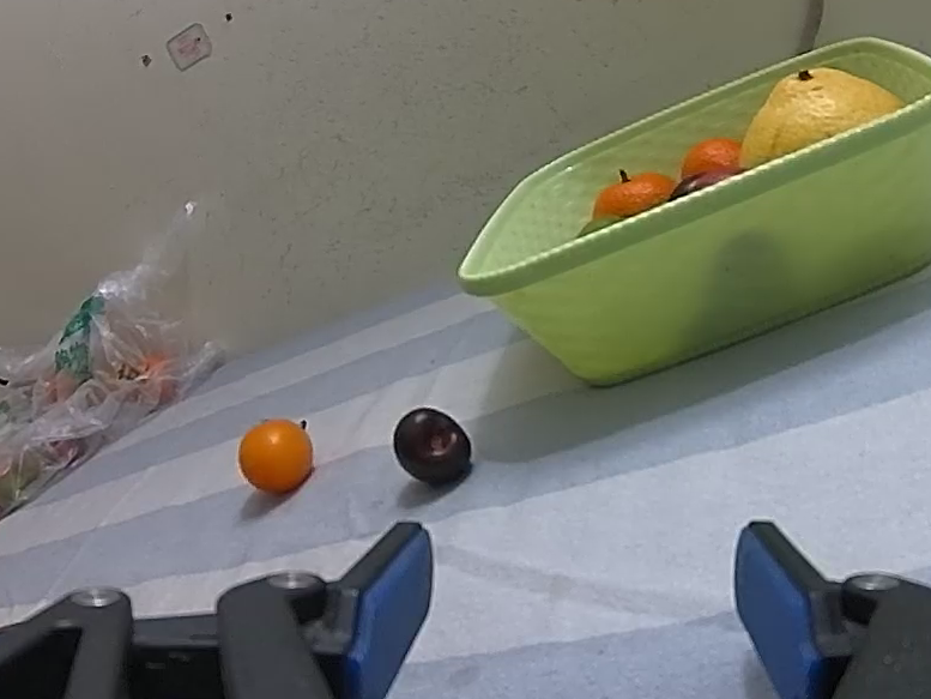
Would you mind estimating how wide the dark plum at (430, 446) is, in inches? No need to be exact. roughly 1 inch
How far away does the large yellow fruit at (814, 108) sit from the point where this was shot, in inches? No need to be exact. roughly 10 inches
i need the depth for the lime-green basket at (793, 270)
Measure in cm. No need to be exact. roughly 26 centimetres
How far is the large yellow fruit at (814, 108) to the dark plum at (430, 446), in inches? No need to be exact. roughly 6 inches
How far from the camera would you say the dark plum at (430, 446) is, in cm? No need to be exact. roughly 28 centimetres
